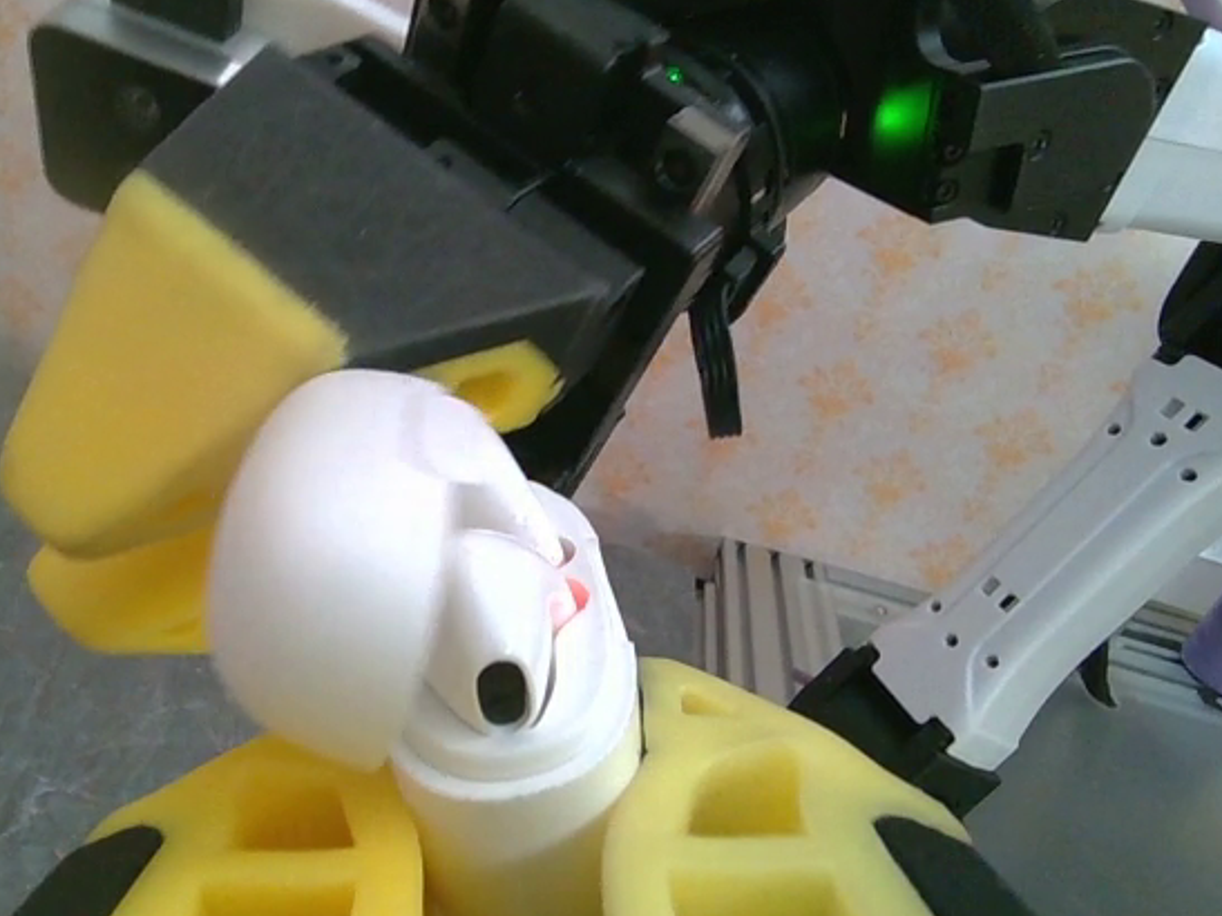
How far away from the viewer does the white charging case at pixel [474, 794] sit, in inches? 2.4 in
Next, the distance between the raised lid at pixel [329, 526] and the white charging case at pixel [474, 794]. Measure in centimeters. 2.1 cm
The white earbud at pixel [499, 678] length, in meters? 0.013 m
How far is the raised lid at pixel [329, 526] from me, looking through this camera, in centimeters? 6.2 cm
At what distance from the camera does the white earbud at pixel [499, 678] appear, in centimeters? 6.2 cm
